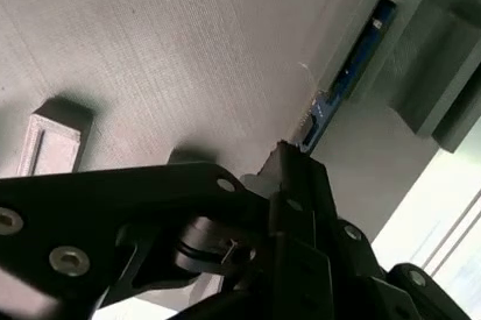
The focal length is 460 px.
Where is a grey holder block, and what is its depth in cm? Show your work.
Position in the image: (59, 123)
Endpoints: (26, 133), (83, 147)
Size in pixels = √((83 − 26)² + (147 − 133)²) = 59 px
True size ≈ 1.9 cm
Distance from the camera = focal length × true size ÷ size in pixels = 460 × 1.9 ÷ 59 = 14.8 cm
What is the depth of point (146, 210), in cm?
9.7
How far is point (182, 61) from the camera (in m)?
0.154
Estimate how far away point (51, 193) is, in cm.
8.7
